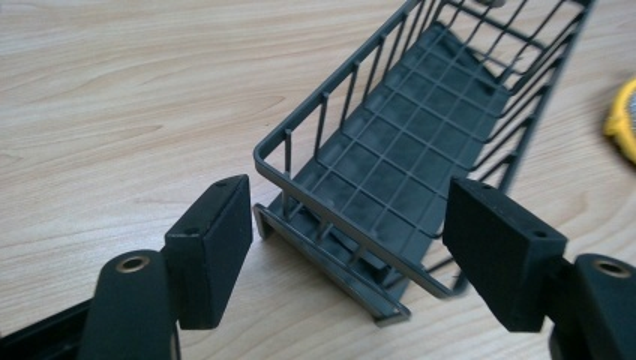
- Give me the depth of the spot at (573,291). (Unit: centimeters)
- About 6 cm.
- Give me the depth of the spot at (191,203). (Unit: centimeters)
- About 22 cm.
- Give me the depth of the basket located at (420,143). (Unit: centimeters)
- About 25 cm.
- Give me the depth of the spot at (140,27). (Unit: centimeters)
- About 30 cm.
